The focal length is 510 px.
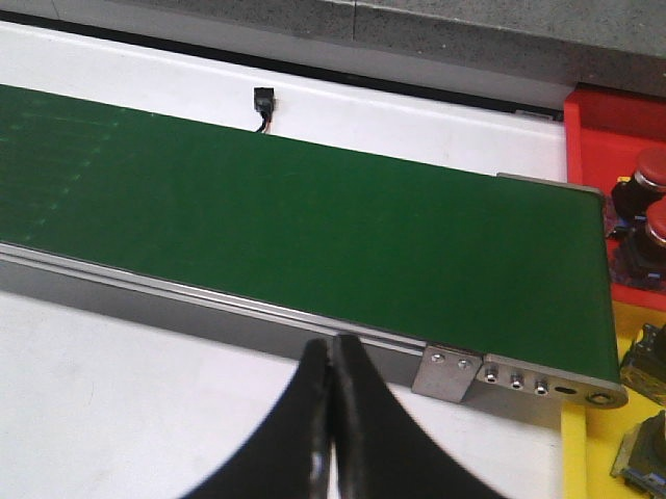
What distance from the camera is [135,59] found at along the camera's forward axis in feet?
1.916

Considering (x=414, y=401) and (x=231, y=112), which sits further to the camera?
(x=231, y=112)

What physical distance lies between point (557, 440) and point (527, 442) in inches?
0.78

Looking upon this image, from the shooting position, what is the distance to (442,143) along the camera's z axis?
0.511 metres

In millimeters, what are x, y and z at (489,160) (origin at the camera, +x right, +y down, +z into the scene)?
(155, -74, 498)

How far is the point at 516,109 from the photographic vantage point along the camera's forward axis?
54.4cm

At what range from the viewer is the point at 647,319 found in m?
0.368

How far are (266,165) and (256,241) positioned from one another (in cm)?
7.2

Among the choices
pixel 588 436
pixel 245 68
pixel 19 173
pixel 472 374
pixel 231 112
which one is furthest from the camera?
pixel 245 68

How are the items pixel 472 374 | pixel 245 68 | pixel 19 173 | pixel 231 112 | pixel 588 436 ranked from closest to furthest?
1. pixel 472 374
2. pixel 588 436
3. pixel 19 173
4. pixel 231 112
5. pixel 245 68

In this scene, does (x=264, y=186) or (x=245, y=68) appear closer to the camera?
(x=264, y=186)

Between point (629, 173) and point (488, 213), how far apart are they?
215 mm

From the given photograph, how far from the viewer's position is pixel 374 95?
55.5cm

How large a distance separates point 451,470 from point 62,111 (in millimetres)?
447

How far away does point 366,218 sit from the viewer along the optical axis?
359mm

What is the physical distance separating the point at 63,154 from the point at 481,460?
368 mm

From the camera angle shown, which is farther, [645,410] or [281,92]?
[281,92]

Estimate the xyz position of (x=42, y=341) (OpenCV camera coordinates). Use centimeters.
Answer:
(-20.8, 7.5, 37.4)

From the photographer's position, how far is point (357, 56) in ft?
1.790

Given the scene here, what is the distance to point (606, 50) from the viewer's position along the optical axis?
45.3cm

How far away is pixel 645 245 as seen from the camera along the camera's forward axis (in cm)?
37.2

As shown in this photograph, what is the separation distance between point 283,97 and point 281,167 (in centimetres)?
19.1

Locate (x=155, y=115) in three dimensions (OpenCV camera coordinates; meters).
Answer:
(-0.142, -0.099, 0.420)
